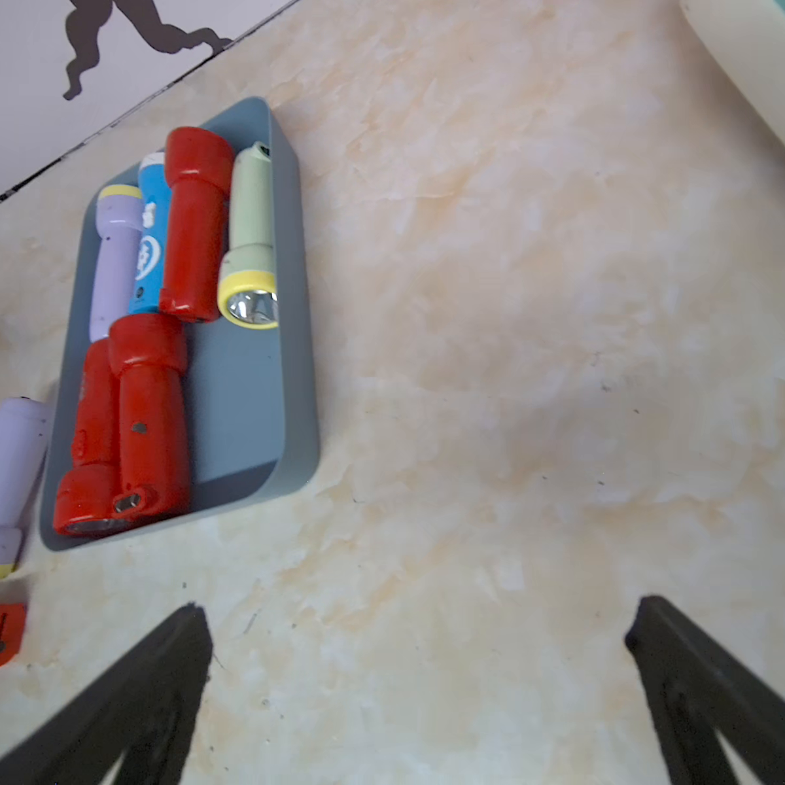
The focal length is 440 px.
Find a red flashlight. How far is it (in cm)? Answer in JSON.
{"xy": [199, 154], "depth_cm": 30.5}
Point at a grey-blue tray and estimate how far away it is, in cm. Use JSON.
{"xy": [252, 371], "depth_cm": 29.7}
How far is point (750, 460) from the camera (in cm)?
18.2
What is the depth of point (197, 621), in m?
0.091
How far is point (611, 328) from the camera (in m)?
0.218
